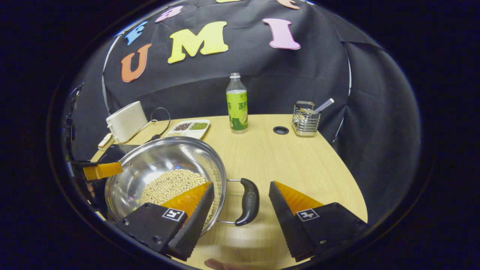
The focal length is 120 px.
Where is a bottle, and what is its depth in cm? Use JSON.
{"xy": [237, 103], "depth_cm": 33.7}
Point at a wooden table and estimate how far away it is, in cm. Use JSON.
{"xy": [285, 161], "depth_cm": 27.2}
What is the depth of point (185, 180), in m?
0.22
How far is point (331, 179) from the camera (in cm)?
19.9
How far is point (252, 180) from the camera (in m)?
0.23
